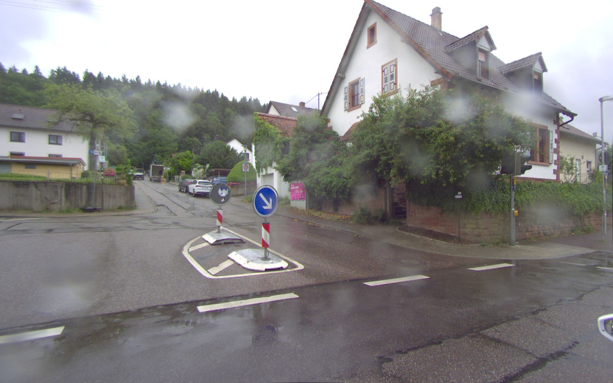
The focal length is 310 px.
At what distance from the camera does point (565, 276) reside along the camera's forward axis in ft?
45.2

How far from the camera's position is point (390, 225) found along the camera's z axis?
12.7 m

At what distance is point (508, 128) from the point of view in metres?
9.18

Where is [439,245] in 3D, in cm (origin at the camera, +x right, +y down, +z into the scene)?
(402, 153, 968)

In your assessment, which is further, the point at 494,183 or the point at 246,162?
the point at 246,162

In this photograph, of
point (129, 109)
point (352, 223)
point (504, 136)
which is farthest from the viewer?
point (129, 109)

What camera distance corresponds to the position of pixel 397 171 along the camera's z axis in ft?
36.1

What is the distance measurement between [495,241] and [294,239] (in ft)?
25.8

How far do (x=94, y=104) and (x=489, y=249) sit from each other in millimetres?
22448

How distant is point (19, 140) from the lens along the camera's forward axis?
45279mm

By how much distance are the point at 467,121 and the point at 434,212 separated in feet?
11.4

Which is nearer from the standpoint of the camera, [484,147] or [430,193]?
[484,147]

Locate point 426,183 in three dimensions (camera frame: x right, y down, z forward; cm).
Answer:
(442, -36, 1182)

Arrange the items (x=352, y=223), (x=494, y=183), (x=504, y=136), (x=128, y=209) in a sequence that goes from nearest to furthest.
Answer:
(x=504, y=136), (x=494, y=183), (x=352, y=223), (x=128, y=209)

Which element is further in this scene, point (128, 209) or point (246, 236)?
point (128, 209)

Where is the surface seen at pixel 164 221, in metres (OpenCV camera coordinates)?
(-5.54, 1.04, 12.10)

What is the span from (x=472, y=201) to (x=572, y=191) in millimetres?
7769

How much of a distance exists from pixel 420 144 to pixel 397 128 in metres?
0.91

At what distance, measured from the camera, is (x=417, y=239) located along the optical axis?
10.5 m

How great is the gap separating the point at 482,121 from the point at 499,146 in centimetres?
88

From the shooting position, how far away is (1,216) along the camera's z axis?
11670mm

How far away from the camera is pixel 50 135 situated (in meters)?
50.4

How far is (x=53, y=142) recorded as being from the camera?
47277mm
